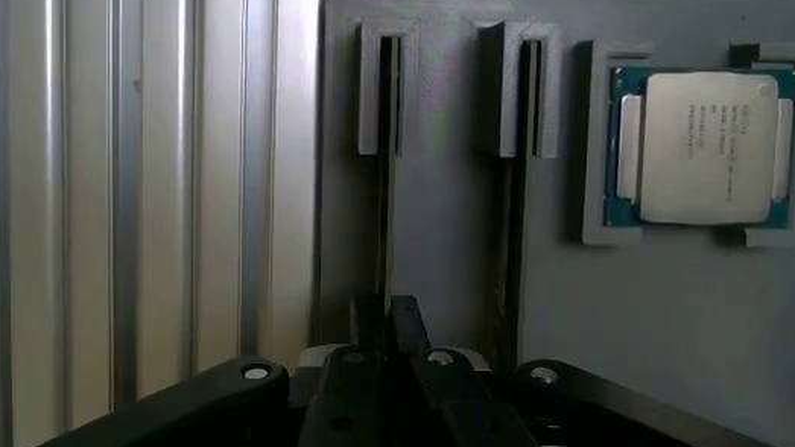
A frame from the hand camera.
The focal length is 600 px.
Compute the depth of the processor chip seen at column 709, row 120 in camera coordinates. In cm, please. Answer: 16.2 centimetres.
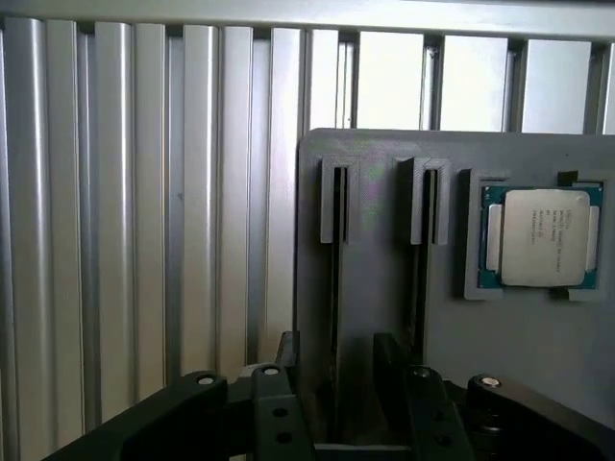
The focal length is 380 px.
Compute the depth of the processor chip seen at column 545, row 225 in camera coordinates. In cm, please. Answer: 16.0 centimetres.
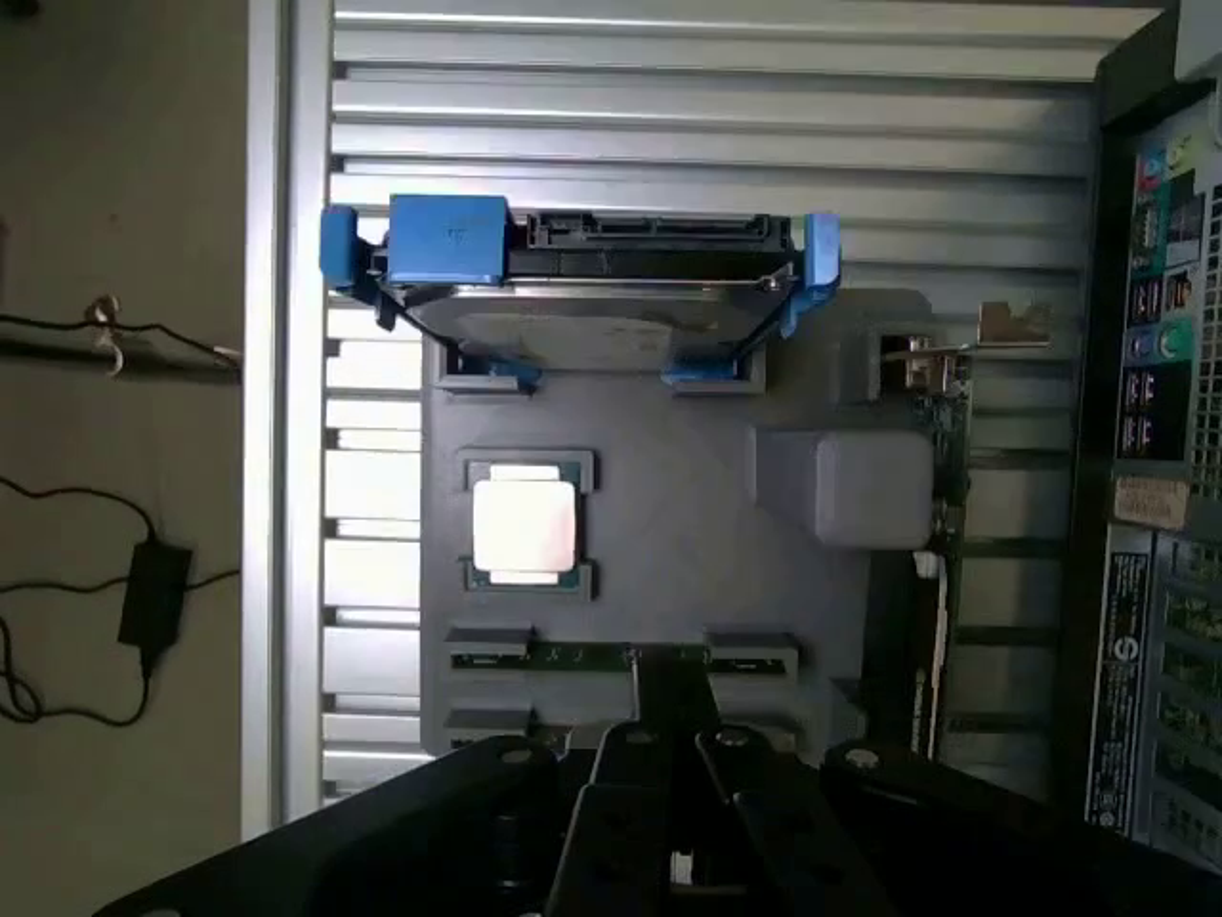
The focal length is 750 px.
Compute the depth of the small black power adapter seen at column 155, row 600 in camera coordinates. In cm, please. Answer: 118.1 centimetres.
